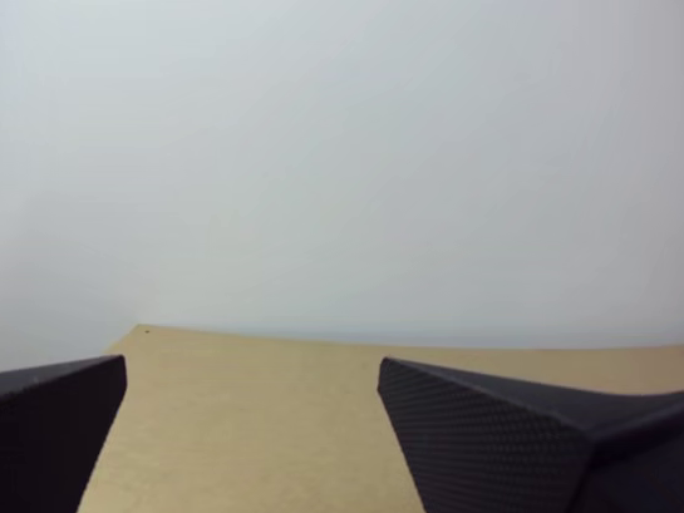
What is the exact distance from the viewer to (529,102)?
0.546 m

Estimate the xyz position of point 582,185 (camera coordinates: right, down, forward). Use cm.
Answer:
(36.7, -10.3, 57.4)

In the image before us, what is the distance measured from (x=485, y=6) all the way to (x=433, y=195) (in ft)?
0.937

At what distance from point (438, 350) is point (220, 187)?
0.360m

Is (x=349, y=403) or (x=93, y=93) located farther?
(x=93, y=93)

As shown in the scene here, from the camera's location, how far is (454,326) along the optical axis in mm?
593

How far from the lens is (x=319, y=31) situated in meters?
0.509

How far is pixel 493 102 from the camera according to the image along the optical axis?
543 mm

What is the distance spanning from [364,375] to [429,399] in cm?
40.2

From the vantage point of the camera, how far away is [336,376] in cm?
46.8

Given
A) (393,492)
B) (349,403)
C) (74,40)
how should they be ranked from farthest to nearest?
(74,40), (349,403), (393,492)

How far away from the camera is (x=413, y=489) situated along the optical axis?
0.939ft

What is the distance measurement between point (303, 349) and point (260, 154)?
0.252 m

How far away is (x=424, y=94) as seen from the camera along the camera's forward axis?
1.752 feet

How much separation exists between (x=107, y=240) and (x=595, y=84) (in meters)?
0.762

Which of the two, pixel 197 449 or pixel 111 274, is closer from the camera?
pixel 197 449

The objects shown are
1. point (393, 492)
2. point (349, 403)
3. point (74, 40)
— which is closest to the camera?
point (393, 492)

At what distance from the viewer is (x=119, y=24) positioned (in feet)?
1.581

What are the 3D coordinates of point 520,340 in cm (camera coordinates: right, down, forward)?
(27.2, 12.3, 60.6)

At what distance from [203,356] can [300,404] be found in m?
0.151

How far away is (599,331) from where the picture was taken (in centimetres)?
61.7

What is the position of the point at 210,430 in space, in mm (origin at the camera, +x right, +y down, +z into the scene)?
(-107, 150, 336)

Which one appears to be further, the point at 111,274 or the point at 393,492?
the point at 111,274
